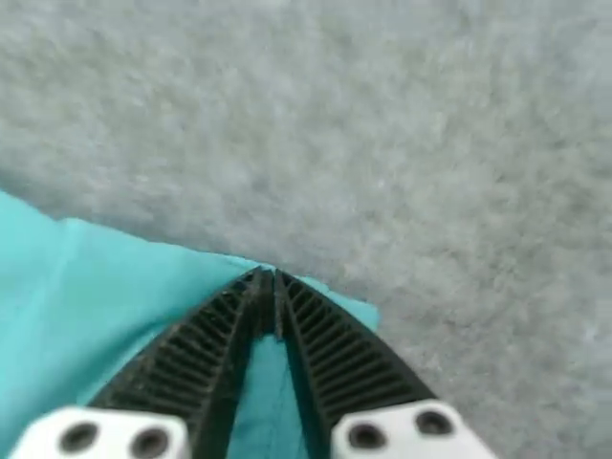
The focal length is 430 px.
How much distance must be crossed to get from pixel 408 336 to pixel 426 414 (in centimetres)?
5.2

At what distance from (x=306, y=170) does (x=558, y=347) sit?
0.321ft

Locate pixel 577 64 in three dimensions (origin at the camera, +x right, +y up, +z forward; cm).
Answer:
(8.1, 4.7, 12.8)

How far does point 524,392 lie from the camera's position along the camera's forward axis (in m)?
0.14

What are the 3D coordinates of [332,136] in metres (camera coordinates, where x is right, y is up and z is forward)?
(0.009, 0.024, 0.120)

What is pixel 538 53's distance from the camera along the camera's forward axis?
4.94 inches

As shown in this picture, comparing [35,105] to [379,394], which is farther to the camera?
[35,105]

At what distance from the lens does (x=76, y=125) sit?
11.0 centimetres

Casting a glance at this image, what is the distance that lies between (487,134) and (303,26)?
0.06 m

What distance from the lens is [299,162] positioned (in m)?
0.12

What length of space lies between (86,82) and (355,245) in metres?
0.08

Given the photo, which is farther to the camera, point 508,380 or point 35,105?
point 508,380

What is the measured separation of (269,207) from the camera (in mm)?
119

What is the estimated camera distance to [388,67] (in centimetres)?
12.0

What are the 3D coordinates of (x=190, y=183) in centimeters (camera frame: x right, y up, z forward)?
(-2.9, 1.1, 11.6)

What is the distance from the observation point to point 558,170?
0.13m

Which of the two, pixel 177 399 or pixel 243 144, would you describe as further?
pixel 243 144

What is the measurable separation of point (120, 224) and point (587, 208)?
136 millimetres

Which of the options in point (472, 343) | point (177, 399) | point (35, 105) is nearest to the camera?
point (177, 399)

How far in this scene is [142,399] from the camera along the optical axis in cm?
8.3

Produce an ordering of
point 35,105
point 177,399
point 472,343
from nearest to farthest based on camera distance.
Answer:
point 177,399 → point 35,105 → point 472,343

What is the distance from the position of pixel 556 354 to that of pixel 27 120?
165 millimetres

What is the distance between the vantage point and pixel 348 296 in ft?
0.41
